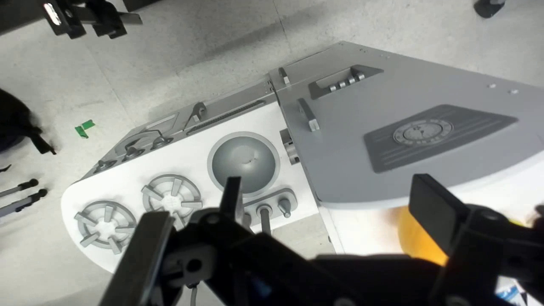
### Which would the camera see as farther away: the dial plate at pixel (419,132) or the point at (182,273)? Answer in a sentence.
Of the dial plate at pixel (419,132) and the point at (182,273), the camera is farther from the dial plate at pixel (419,132).

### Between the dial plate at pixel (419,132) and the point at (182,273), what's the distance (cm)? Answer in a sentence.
The straight-line distance between the dial plate at pixel (419,132) and the point at (182,273) is 30.4 cm.

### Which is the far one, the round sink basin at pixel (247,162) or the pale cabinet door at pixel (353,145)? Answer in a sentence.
Between the round sink basin at pixel (247,162) and the pale cabinet door at pixel (353,145), the object deeper in the scene is the round sink basin.

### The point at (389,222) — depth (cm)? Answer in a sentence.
Along the camera's viewing axis, the point at (389,222) is 29.7 cm out.

